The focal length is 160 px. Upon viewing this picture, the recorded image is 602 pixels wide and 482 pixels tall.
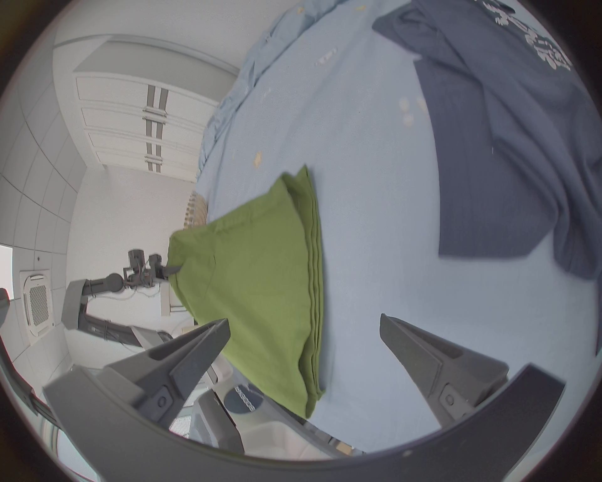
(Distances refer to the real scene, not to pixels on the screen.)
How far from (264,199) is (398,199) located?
0.608 ft

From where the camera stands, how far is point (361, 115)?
0.463 ft

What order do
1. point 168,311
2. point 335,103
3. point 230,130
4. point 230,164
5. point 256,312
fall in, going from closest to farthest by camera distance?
1. point 335,103
2. point 256,312
3. point 230,164
4. point 230,130
5. point 168,311

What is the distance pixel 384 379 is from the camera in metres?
0.099

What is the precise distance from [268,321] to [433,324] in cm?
18.3

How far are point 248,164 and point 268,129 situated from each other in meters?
0.093

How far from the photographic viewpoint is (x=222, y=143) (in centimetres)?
65.2

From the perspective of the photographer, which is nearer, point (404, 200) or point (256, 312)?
point (404, 200)

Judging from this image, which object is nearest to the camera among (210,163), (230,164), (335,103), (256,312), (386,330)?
(386,330)

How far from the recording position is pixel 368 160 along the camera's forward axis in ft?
0.442

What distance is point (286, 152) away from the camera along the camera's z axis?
0.235 metres

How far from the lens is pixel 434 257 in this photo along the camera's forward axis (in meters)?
0.091

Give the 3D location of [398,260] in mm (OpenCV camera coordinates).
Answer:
(74, 14, 110)

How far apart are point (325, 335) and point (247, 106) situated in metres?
0.703

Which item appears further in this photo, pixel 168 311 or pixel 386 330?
pixel 168 311

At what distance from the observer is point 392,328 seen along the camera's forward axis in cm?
7.4

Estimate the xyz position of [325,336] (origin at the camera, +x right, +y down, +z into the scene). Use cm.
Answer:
(2.6, 9.5, 14.8)

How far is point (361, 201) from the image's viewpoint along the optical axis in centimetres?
13.8

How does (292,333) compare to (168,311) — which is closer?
(292,333)

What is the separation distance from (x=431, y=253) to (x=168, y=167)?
105.70 inches

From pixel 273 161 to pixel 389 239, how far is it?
228mm

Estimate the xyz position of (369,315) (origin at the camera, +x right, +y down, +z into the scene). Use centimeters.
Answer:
(5.7, 6.0, 12.1)

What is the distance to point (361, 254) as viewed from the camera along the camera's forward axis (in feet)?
0.440
